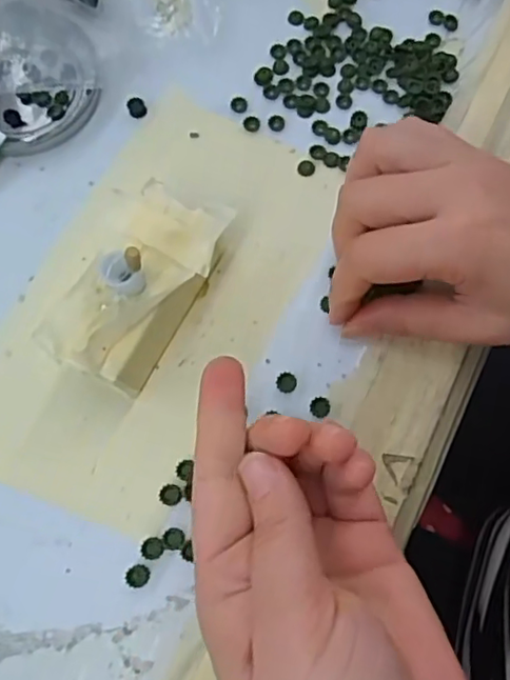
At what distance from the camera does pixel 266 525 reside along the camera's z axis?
194mm

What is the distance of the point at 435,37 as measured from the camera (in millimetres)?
314

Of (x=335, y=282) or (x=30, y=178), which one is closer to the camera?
(x=335, y=282)

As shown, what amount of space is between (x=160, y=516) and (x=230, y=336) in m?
0.082

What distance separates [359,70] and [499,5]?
8.4cm

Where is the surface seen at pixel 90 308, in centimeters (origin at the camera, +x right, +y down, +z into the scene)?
(-6.3, -1.3, 26.1)

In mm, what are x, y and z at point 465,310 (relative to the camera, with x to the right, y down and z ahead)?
(87, -13, 245)

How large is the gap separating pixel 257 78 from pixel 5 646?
27.7cm

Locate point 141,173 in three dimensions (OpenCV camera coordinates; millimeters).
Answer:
(-52, -81, 311)

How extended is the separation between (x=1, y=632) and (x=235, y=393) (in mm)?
144

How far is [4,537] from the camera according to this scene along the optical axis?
27.6 centimetres

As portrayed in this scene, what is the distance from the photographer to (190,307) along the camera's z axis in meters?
0.292

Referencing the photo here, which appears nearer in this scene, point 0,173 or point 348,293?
point 348,293

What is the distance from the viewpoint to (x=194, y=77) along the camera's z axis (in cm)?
31.9

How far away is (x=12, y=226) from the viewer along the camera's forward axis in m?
0.312

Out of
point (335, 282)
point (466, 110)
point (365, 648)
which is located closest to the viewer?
point (365, 648)

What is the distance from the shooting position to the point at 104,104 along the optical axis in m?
0.321

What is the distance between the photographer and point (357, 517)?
0.712 ft

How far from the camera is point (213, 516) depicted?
0.680ft

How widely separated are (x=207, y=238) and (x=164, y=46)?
123 mm

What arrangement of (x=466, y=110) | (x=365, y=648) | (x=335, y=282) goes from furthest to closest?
(x=466, y=110) → (x=335, y=282) → (x=365, y=648)

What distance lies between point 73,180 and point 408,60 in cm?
17.6

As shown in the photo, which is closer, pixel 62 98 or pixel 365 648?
pixel 365 648
